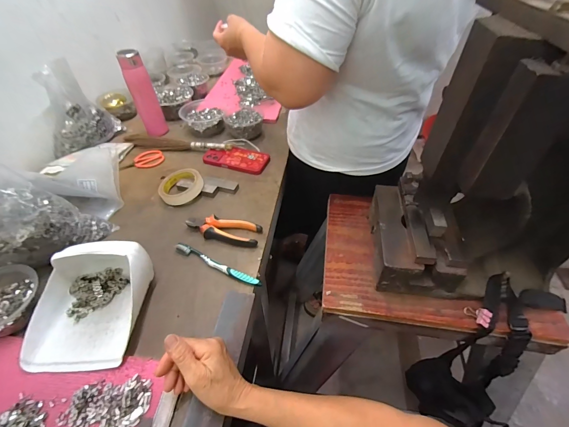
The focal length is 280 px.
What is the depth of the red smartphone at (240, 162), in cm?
73.8
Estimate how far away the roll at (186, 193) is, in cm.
65.2
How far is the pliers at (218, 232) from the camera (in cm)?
57.1
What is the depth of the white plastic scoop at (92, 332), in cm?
43.2
